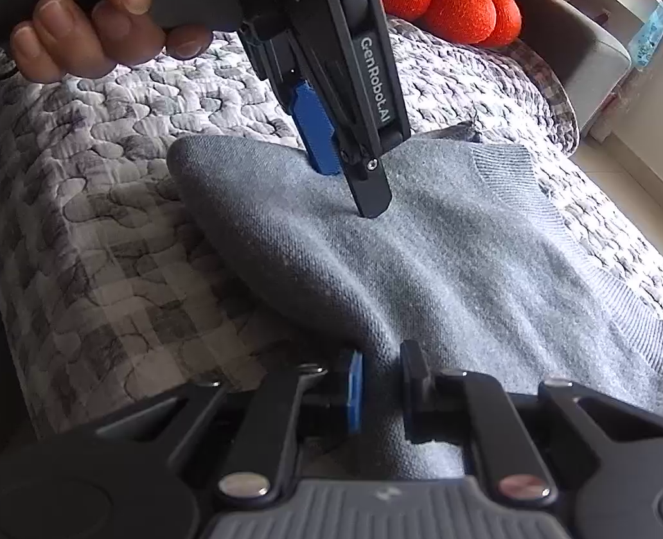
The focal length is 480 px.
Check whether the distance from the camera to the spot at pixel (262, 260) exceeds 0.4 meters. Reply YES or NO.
NO
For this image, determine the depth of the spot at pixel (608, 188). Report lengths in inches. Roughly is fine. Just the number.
65
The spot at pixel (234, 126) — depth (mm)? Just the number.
280
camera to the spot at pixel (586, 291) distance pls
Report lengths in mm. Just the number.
258
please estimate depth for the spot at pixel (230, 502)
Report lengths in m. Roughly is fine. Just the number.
0.06
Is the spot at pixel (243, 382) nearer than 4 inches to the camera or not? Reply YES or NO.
NO
